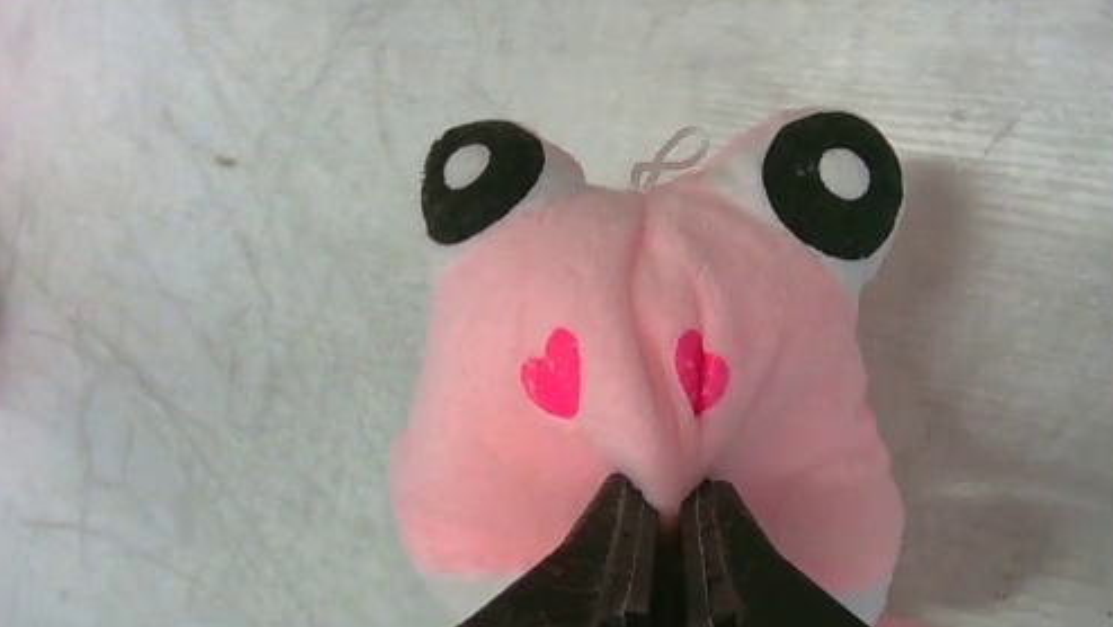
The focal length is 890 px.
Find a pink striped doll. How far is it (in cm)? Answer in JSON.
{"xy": [661, 334], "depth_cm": 13.3}
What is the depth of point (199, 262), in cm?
33.5
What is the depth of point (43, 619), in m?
0.418
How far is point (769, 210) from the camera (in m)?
0.147
